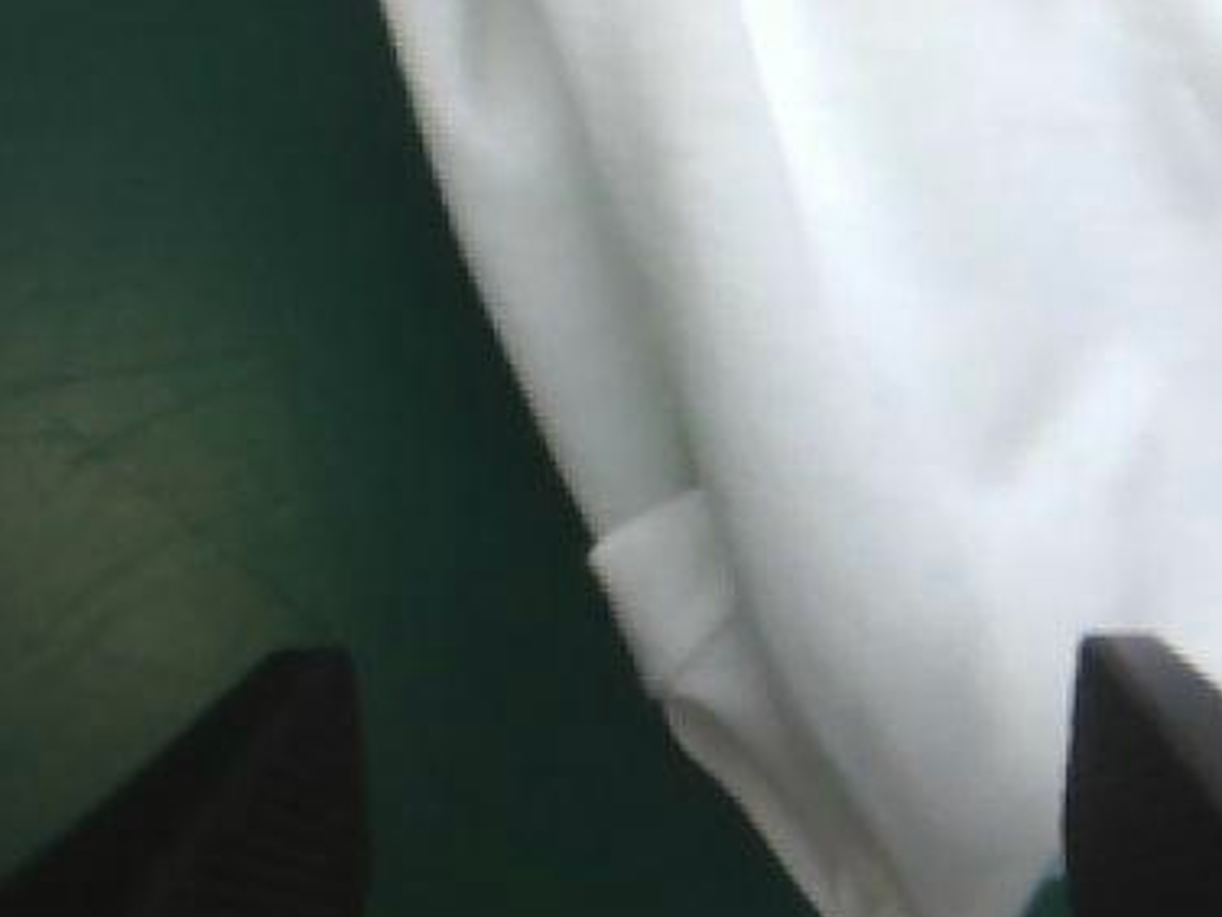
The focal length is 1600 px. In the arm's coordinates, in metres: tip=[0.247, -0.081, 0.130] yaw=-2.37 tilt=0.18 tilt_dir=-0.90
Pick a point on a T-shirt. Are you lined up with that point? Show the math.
T-shirt: at (1093, 128)
Where the gripper would land: (712, 616)
Offset right in the picture ≈ 0.040 m
Offset up in the picture ≈ 0.043 m
Picture right, in the arm's axes = (cos(yaw), sin(yaw)) = (cos(-2.37), sin(-2.37)) = (-0.717, -0.697)
Picture up, in the arm's axes = (-sin(yaw), cos(yaw)) = (0.697, -0.717)
Move = offset right × picture right + offset up × picture up = 0.040 × (-0.717, -0.697) + 0.043 × (0.697, -0.717) = (0.001, -0.059) m
Target = tip + move = (0.247, -0.081) + (0.001, -0.059) = (0.248, -0.140) m
Distance to move = √(0.001² + (-0.059)²) = 0.059 m
Lined up (within 0.02 m)? 0.059 ≥ 0.02, so no
